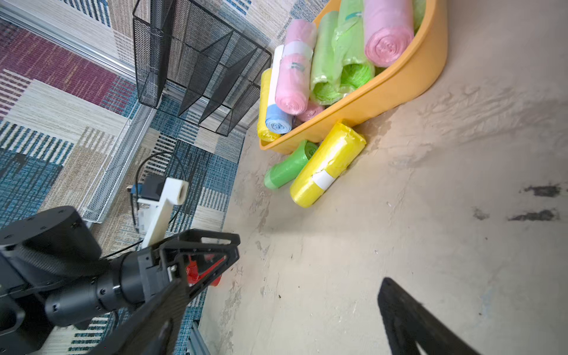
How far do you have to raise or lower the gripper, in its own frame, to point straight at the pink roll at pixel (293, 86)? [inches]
2.6 up
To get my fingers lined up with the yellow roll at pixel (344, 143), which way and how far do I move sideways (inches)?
3.3 right
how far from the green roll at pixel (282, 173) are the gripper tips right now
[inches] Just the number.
12.5
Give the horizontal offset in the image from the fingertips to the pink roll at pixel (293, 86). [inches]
0.6 right
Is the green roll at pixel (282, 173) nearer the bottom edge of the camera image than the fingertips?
no
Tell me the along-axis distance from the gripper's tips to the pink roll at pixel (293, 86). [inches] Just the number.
9.7
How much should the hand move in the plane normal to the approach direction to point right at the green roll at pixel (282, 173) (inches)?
0.1 right / 3.5 down
